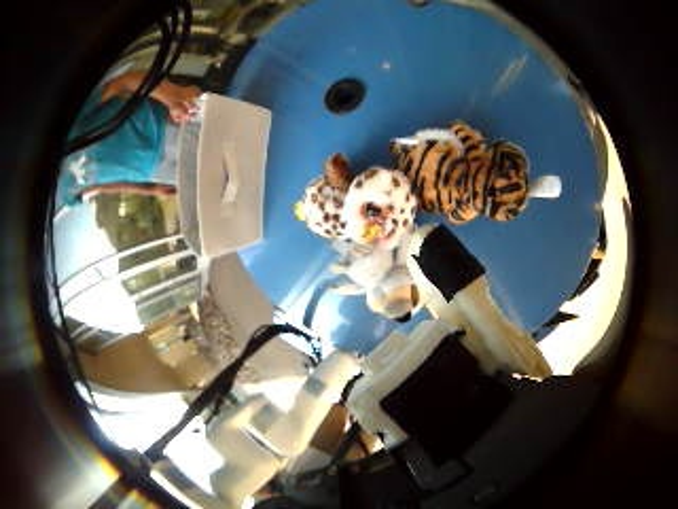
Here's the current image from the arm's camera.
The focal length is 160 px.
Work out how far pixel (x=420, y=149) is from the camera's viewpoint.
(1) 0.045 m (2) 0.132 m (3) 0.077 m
(2) 0.132 m
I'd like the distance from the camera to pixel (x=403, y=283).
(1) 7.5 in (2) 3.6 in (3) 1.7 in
(1) 7.5 in
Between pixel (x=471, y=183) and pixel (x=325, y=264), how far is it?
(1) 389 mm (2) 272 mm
(2) 272 mm
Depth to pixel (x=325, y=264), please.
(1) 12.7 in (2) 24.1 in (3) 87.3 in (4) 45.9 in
(1) 12.7 in
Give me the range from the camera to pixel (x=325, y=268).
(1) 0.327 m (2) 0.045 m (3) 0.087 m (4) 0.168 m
(1) 0.327 m
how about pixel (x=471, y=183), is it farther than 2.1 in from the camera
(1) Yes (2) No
(1) Yes
